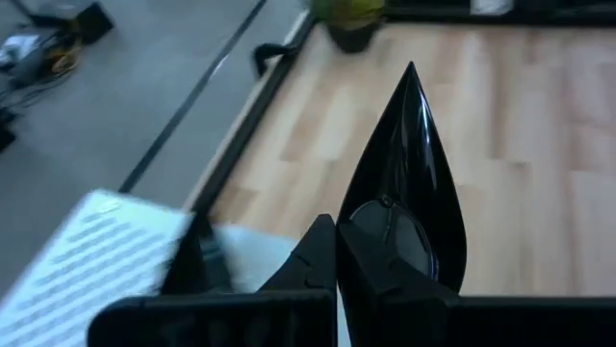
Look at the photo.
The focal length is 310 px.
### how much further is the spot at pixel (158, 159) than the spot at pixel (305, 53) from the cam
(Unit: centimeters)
114.7

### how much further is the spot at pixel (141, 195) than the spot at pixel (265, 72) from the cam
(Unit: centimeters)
104.2

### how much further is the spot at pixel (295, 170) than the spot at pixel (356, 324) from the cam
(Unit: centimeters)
34.3

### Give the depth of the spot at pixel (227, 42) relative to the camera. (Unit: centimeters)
224.5

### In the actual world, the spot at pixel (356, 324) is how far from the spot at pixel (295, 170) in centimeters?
34.8

